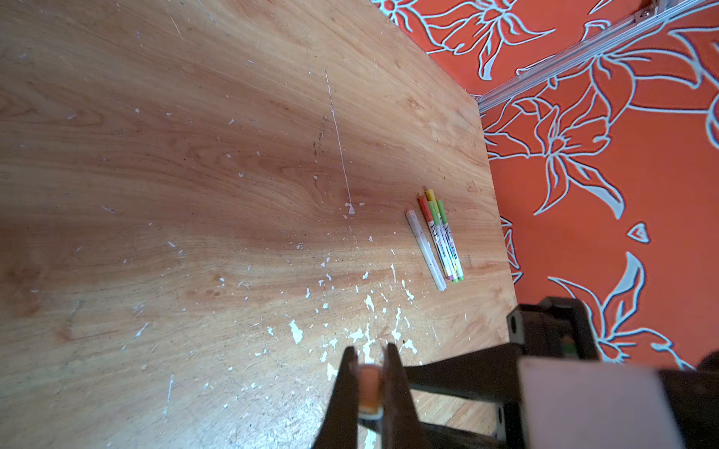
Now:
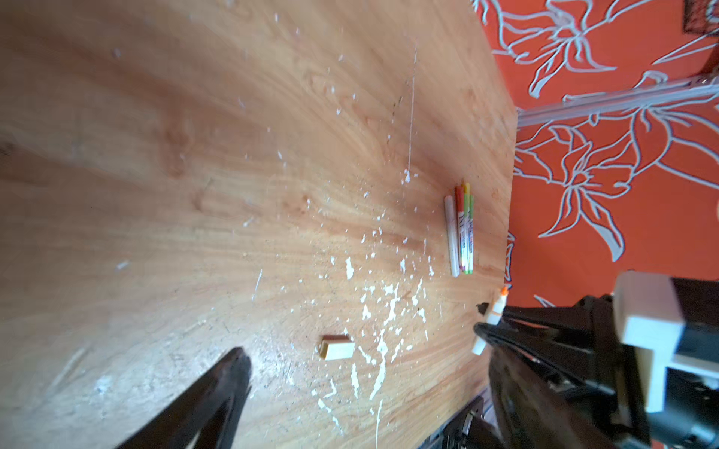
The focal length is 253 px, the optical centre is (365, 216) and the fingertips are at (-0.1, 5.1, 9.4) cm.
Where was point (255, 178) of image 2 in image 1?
[142, 280]
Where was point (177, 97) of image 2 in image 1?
[17, 232]
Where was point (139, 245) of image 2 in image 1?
out of view
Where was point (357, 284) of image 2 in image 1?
[312, 344]
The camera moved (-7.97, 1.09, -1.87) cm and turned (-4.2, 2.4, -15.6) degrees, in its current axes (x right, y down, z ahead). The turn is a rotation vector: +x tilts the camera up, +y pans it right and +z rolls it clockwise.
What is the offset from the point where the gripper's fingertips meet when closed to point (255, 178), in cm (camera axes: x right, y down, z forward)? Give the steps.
Match in image 1: (142, 280)
Lens distortion: small
Corrected for the turn = (142, 280) rotated by (4.2, -2.4, 15.6) degrees = (117, 198)
Disparity in x = 117 − 255 = -138 px
Pixels from centre = 117 − 365 = -248 px
Depth = (focal length × move right − pixels from centre × move ahead) / disparity = (253 × (-7.97) − (-248) × (-1.87)) / (-138) = (-2016.41 − 463.76) / (-138) = -2480.17 / (-138) = 18.0 cm
Right of the camera ≈ -7.8 cm
Down from the camera ≈ -2.5 cm
From the fingertips = (right, down, depth) − fingertips = (-7.8, -2.5, 18.0) − (-0.1, 5.1, 9.4) = (-7.7, -7.6, 8.6) cm
If I closed now, would that point be between the fingertips? no
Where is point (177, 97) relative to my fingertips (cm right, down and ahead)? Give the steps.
Match in image 1: (17, 232)
Lens distortion: small
Corrected for the turn = (17, 232) rotated by (4.2, -2.4, 15.6) degrees = (-8, 111)
Disparity in x = -8 − 177 = -185 px
Pixels from centre = -8 − 365 = -373 px
Depth = (focal length × move right − pixels from centre × move ahead) / disparity = (253 × (-7.97) − (-373) × (-1.87)) / (-185) = (-2016.41 − 697.51) / (-185) = -2713.92 / (-185) = 14.7 cm
Right of the camera ≈ -11.0 cm
Down from the camera ≈ -6.5 cm
From the fingertips = (right, down, depth) − fingertips = (-11.0, -6.5, 14.7) − (-0.1, 5.1, 9.4) = (-10.9, -11.6, 5.3) cm
If I closed now, would that point be between the fingertips? no
